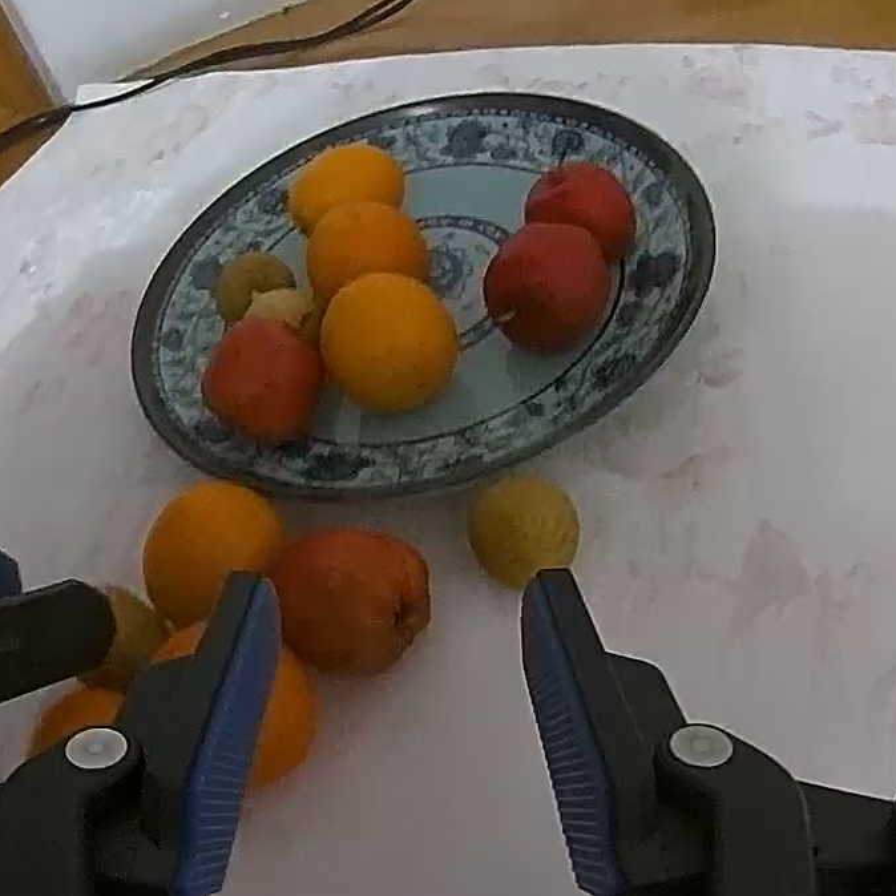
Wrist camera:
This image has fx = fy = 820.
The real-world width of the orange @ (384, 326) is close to 3.3 cm.
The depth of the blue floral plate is 28.3 cm.
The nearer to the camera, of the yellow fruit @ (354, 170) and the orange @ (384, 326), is the orange.
